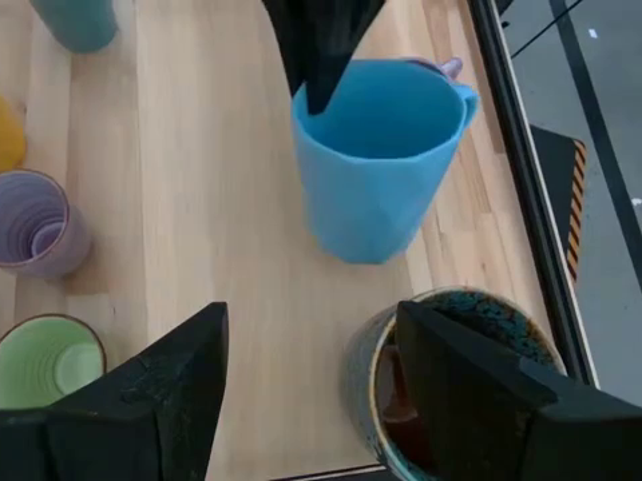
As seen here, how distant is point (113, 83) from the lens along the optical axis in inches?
19.19

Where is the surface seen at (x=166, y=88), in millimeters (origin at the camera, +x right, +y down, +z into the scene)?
(-124, -122, 340)

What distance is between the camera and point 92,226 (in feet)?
1.439

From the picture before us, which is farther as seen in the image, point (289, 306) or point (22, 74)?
point (22, 74)

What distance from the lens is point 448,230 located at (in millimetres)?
524

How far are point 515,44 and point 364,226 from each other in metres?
1.839

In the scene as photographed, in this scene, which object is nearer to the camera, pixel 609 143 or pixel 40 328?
pixel 40 328

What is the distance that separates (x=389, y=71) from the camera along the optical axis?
245 mm

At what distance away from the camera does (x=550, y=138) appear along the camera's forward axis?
5.407 feet

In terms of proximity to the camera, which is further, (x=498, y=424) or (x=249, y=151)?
(x=249, y=151)

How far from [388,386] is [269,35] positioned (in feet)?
0.989

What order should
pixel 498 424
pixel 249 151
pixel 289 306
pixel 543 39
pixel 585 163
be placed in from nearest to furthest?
1. pixel 498 424
2. pixel 289 306
3. pixel 249 151
4. pixel 585 163
5. pixel 543 39

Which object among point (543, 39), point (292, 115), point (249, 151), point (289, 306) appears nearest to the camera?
point (292, 115)

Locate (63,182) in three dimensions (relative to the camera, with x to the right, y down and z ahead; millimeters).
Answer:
(-278, -63, 445)

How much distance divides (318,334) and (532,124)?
164.1cm

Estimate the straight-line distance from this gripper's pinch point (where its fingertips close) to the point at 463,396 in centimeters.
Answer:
4.0

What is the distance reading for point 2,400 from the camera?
29.6 cm

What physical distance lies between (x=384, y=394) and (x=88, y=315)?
11.72 inches

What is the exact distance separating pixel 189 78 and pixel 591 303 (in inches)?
62.06

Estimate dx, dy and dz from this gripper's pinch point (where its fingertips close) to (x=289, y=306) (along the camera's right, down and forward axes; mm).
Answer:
(-22, 28, 203)

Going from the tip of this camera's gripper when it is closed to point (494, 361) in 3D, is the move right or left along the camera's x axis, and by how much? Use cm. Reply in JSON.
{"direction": "right", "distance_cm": 3.0}

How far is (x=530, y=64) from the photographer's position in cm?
175.9

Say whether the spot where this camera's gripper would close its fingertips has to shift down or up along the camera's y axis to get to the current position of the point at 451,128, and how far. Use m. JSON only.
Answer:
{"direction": "up", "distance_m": 0.080}

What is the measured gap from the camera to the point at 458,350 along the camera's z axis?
81 millimetres

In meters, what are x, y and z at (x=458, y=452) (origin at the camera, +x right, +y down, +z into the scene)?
(0.025, 0.039, 0.082)

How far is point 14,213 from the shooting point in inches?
14.65

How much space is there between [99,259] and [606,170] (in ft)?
5.892
